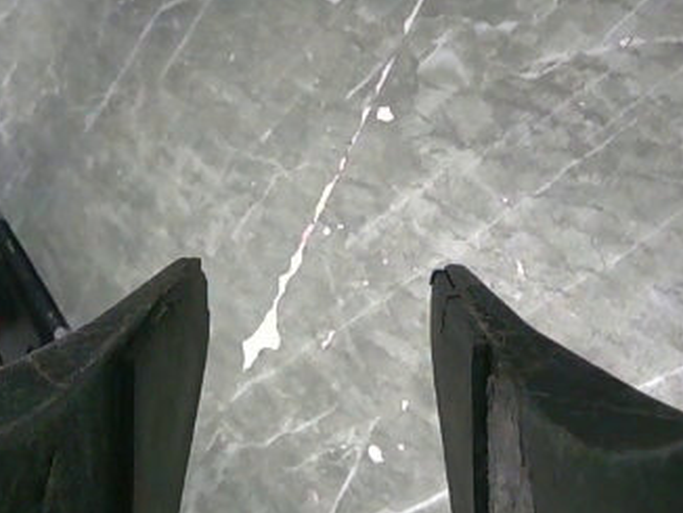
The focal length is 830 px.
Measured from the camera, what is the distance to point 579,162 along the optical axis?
27.7cm

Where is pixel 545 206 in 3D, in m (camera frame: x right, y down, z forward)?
(0.072, -0.018, 0.288)

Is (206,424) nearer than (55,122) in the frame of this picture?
Yes

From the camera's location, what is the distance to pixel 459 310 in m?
0.117

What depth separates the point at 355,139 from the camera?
1.144ft

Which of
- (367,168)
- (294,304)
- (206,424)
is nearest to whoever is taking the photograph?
(367,168)

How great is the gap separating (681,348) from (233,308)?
0.225 meters

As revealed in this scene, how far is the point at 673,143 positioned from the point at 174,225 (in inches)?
10.78

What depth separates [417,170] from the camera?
12.86 inches

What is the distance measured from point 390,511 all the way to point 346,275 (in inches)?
3.91

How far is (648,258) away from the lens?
263 mm

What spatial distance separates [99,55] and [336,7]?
203 millimetres

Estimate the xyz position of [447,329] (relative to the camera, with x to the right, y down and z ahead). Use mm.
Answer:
(16, 11, 128)

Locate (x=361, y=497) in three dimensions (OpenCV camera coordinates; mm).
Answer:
(9, 102, 363)

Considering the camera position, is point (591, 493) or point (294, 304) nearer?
point (591, 493)

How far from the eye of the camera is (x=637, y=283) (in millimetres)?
266

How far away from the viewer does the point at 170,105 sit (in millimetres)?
442

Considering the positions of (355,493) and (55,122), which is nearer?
(355,493)

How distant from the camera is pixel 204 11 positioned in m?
0.416

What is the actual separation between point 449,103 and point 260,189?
11.8 cm

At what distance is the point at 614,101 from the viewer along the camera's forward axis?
266 mm

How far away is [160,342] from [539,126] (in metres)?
0.204

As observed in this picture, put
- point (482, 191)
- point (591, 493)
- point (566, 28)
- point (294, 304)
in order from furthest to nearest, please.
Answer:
1. point (294, 304)
2. point (482, 191)
3. point (566, 28)
4. point (591, 493)
